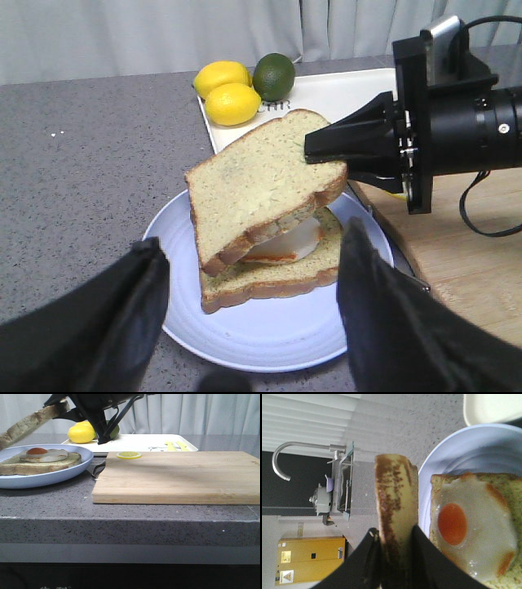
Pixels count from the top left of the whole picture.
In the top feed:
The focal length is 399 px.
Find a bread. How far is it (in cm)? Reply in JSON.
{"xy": [254, 183], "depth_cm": 31.6}
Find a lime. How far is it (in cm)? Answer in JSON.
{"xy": [273, 75], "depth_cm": 60.1}
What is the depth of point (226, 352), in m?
0.306
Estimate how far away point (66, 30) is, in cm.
63.9
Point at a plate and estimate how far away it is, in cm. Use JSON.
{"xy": [261, 335], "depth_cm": 32.4}
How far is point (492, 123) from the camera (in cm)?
24.8
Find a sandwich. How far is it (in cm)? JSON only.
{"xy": [277, 274], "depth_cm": 34.5}
